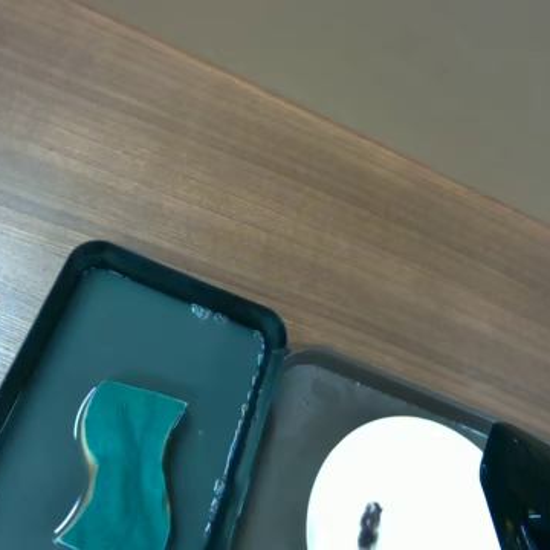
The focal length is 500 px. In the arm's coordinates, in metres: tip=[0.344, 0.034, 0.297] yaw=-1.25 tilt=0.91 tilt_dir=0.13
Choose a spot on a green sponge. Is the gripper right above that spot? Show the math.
Green sponge: pixel (129, 419)
Going straight down, the gripper lands at: (132, 485)
Gap right in the picture: about -0.006 m
Gap up in the picture: about 0.044 m
Picture right, in the arm's axes = (cos(yaw), sin(yaw)) = (cos(-1.25), sin(-1.25)) = (0.315, -0.949)
Picture up, in the arm's axes = (-sin(yaw), cos(yaw)) = (0.949, 0.315)
Move = gap right * picture right + gap up * picture up = -0.006 * (0.315, -0.949) + 0.044 * (0.949, 0.315) = (0.040, 0.020) m
New position = tip + move = (0.344, 0.034) + (0.040, 0.020) = (0.384, 0.054) m
Length of the move = sqrt(0.040^2 + 0.020^2) = 0.045 m
Lined up (within 0.02 m)? 0.045 >= 0.02, so no
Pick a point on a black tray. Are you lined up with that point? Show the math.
Black tray: pixel (141, 327)
Going straight down, the gripper lands at: (132, 485)
Gap right in the picture: about -0.003 m
Gap up in the picture: about 0.122 m
Picture right, in the arm's axes = (cos(yaw), sin(yaw)) = (cos(-1.25), sin(-1.25)) = (0.315, -0.949)
Picture up, in the arm's axes = (-sin(yaw), cos(yaw)) = (0.949, 0.315)
Move = gap right * picture right + gap up * picture up = -0.003 * (0.315, -0.949) + 0.122 * (0.949, 0.315) = (0.115, 0.041) m
New position = tip + move = (0.344, 0.034) + (0.115, 0.041) = (0.459, 0.075) m
Length of the move = sqrt(0.115^2 + 0.041^2) = 0.122 m
Lined up (within 0.02 m)? 0.122 >= 0.02, so no
